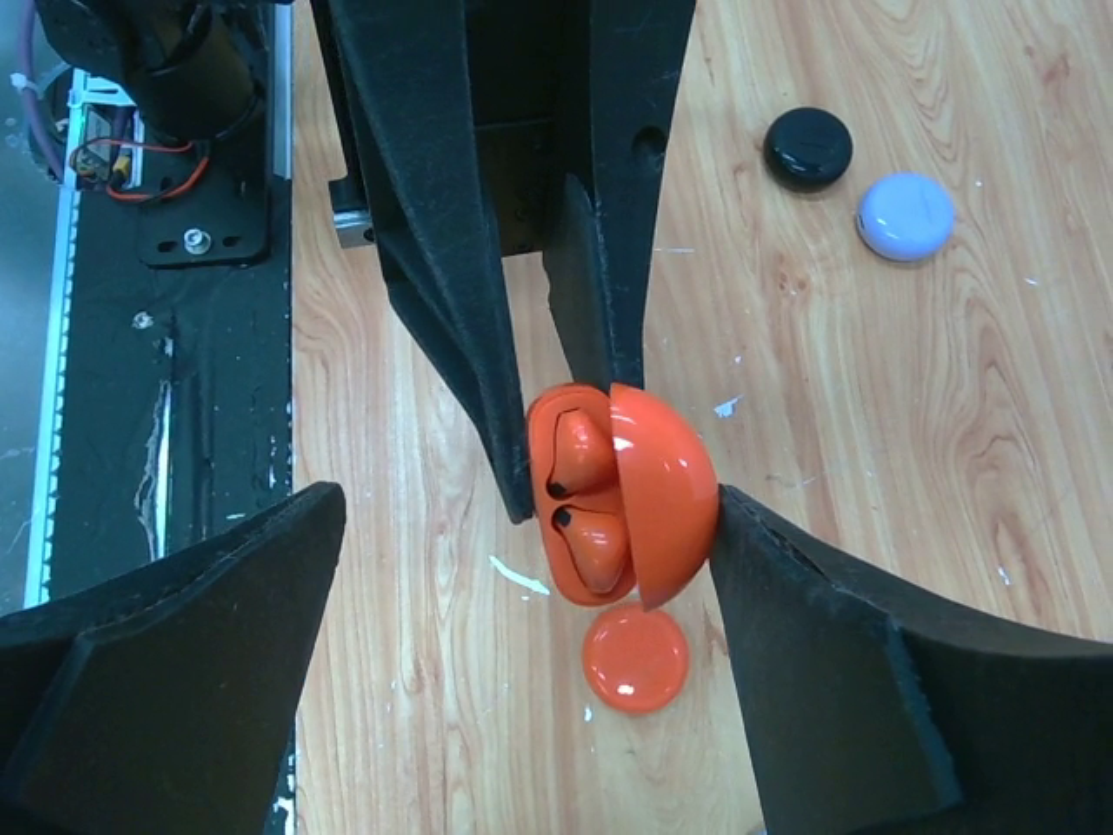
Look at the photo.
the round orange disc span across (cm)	5
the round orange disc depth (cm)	31
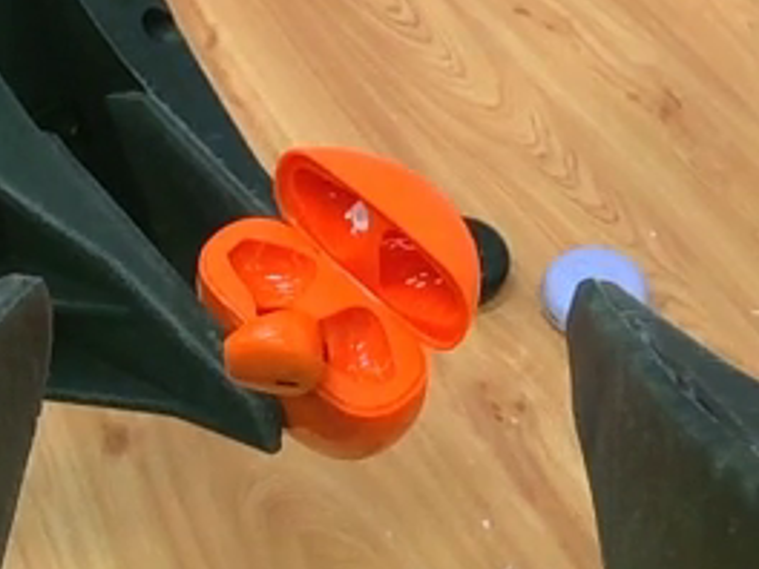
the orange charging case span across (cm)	5
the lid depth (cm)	20
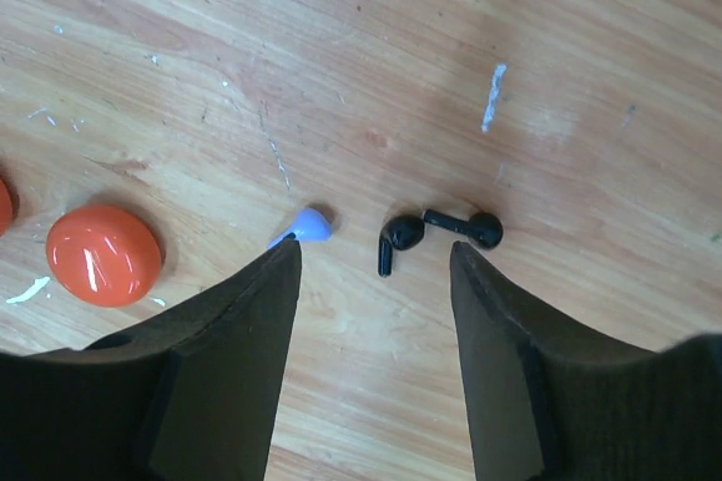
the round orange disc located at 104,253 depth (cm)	21
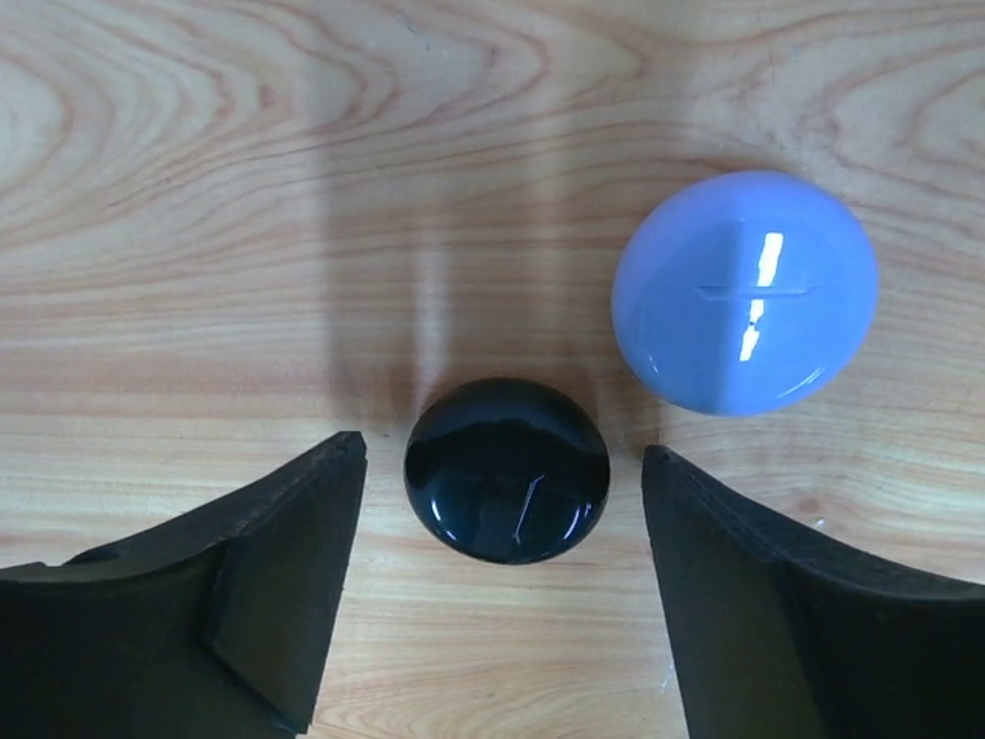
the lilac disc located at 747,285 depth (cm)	11
